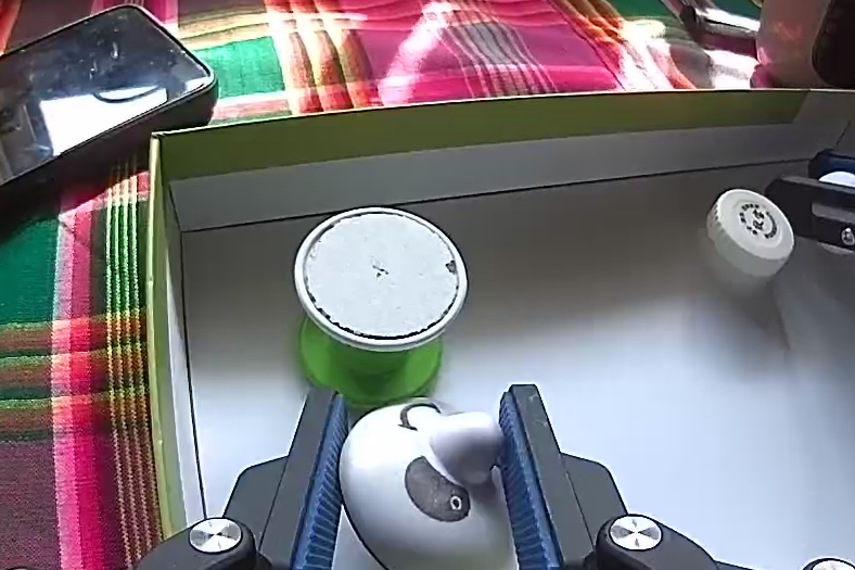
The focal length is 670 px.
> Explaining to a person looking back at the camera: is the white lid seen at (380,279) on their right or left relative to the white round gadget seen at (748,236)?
Right
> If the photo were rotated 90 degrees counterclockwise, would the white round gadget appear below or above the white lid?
Above
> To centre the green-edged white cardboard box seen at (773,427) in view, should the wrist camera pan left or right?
Right
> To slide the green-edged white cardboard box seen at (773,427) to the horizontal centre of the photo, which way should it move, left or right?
Left
